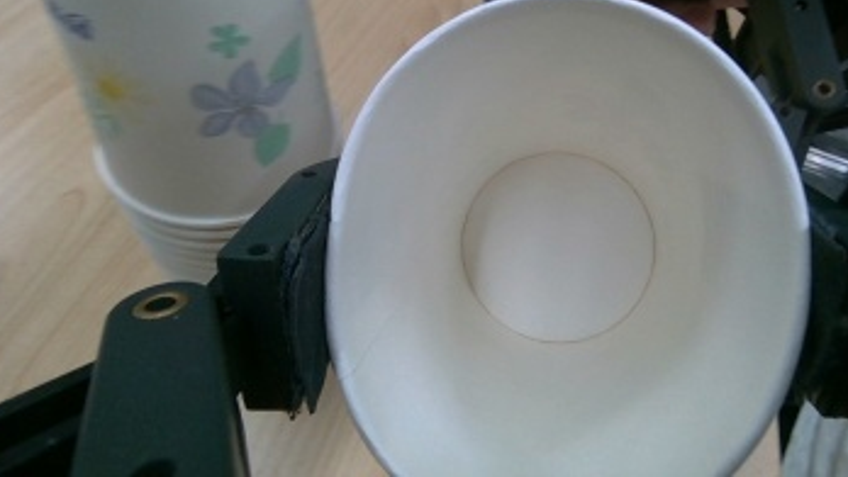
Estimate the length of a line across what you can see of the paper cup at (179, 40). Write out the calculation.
True size ~ 5.4 cm
Opposite edges: (73, 67), (307, 9)
Apparent size = sqrt((307 - 73)**2 + (67 - 9)**2) = 241 px
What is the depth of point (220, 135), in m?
0.13
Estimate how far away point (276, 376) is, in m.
0.07
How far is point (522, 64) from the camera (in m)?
0.09
